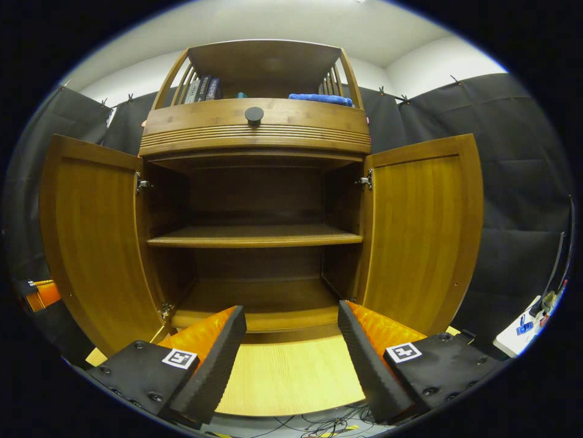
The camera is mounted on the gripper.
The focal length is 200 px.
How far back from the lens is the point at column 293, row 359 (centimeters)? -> ~43.6 centimeters
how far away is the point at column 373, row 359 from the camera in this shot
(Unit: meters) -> ~0.062 meters
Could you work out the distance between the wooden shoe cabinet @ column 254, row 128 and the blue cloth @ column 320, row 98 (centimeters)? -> ~23.7 centimeters
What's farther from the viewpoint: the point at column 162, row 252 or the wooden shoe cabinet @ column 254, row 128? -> the point at column 162, row 252
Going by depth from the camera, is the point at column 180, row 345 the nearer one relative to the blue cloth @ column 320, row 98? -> yes
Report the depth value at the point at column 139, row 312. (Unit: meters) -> ~0.323 meters
